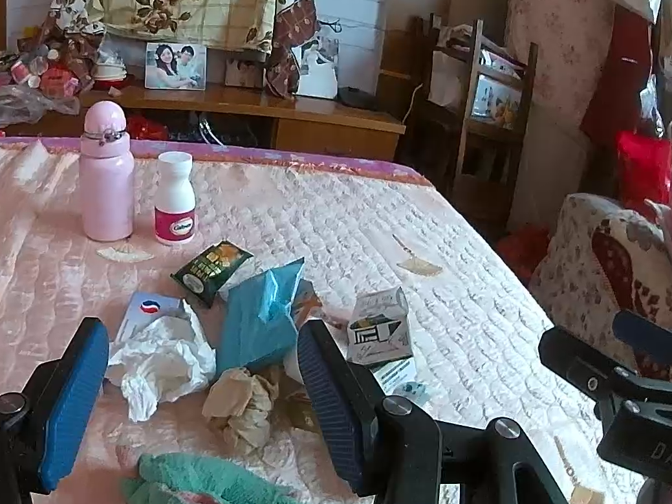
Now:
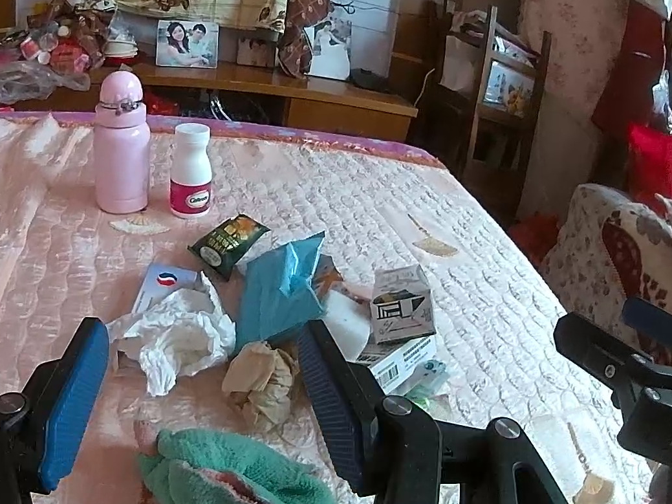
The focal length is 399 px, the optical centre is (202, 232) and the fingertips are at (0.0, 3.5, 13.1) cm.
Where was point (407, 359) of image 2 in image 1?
[385, 381]
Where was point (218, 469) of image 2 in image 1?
[196, 491]
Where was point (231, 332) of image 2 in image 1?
[211, 359]
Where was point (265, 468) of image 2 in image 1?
[243, 490]
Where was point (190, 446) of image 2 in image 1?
[169, 469]
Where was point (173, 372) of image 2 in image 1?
[154, 398]
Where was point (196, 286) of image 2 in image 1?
[178, 314]
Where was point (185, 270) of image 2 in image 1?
[169, 297]
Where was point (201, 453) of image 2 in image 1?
[180, 476]
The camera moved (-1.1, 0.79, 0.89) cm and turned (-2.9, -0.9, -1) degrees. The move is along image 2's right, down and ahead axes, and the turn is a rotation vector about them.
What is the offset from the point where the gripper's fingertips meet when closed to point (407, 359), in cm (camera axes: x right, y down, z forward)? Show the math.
In image 1: (385, 381)
Lens distortion: too large to triangulate
Depth by eye ≈ 25.2 cm
Right of the camera ≈ 14.9 cm
Down from the camera ≈ 9.2 cm
Offset = (right, down, depth) − fingertips = (14.9, 9.2, 25.2) − (0.0, 3.5, 13.1) = (14.9, 5.7, 12.1) cm
If I closed now, would that point be between the fingertips? no
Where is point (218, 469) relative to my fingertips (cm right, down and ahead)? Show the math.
In image 1: (196, 491)
Lens distortion: too large to triangulate
Depth by eye ≈ 18.1 cm
Right of the camera ≈ 0.9 cm
Down from the camera ≈ 12.3 cm
Offset = (right, down, depth) − fingertips = (0.9, 12.3, 18.1) − (0.0, 3.5, 13.1) = (0.9, 8.8, 5.0) cm
If I closed now, would that point be between the fingertips? no
